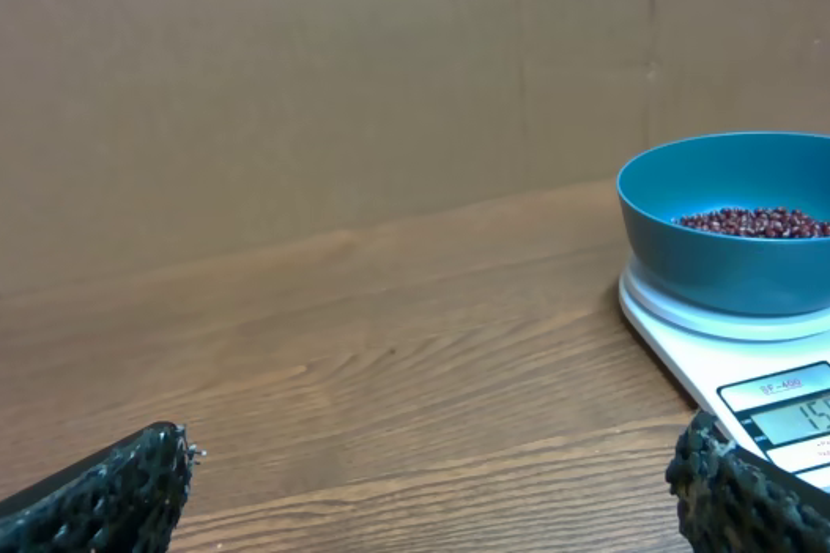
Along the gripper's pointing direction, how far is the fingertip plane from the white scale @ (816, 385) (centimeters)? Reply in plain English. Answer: It's 15.0 centimeters.
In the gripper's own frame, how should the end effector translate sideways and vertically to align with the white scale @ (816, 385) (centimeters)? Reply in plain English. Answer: Move the gripper 20.6 centimeters right and 10.5 centimeters down.
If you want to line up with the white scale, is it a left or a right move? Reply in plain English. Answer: Right, as far as I can tell.
